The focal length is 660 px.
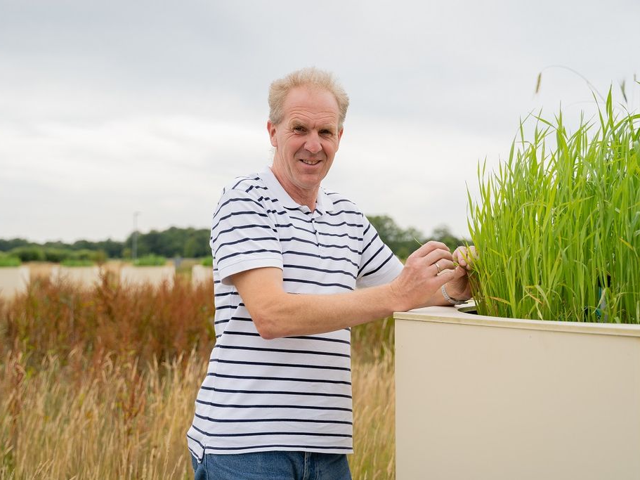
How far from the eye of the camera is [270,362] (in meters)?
1.90

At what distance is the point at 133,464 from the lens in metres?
3.50

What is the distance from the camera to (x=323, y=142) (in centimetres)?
203

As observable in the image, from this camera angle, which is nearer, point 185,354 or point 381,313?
point 381,313

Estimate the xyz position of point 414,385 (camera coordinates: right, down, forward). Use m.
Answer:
(0.24, 0.38, 1.71)

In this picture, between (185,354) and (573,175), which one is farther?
(185,354)

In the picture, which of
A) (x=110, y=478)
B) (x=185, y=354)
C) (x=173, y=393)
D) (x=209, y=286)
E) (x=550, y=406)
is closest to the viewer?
(x=550, y=406)

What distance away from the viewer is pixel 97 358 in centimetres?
439

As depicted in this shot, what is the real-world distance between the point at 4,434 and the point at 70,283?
145 inches

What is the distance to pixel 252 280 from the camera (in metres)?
1.79

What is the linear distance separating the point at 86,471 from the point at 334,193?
2.06 m

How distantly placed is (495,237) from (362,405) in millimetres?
2535

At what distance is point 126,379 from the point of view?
4.70 metres

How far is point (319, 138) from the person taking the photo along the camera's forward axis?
2.03m

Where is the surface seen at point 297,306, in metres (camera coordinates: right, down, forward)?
(-0.06, 0.17, 1.72)

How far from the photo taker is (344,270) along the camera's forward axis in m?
2.07

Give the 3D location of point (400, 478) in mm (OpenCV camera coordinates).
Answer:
(215, 633, 1758)

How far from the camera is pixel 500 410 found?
1.54 metres

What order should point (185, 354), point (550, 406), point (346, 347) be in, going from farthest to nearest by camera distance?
point (185, 354) → point (346, 347) → point (550, 406)

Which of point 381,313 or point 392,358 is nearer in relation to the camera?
point 381,313

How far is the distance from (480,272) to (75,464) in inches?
104

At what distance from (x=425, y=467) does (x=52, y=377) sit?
4340 millimetres

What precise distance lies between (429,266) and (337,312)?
0.90 feet
